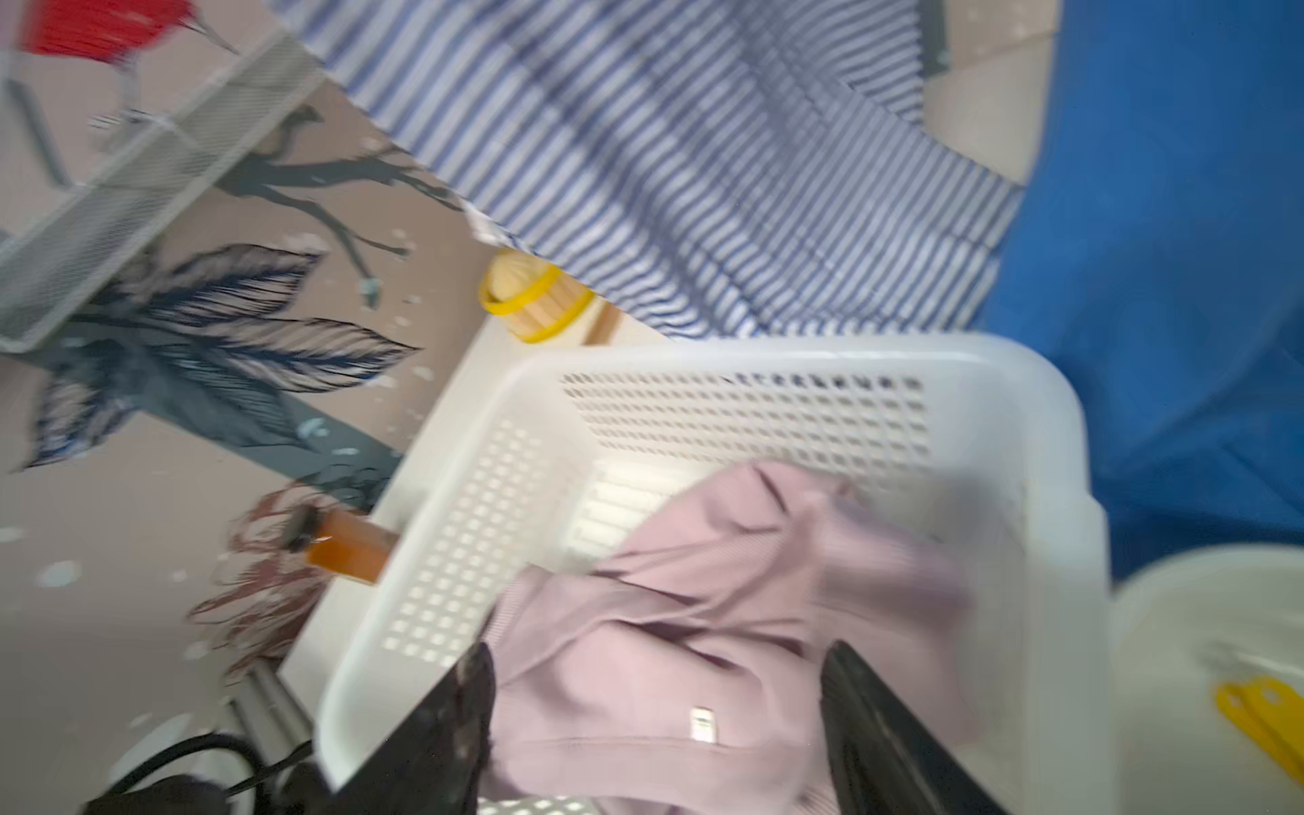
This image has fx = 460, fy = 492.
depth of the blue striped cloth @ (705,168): 0.26m
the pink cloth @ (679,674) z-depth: 0.22m
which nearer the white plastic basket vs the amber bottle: the white plastic basket
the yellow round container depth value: 0.54m
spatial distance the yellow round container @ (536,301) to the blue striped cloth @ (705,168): 0.33m
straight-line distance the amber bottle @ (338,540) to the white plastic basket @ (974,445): 0.53m
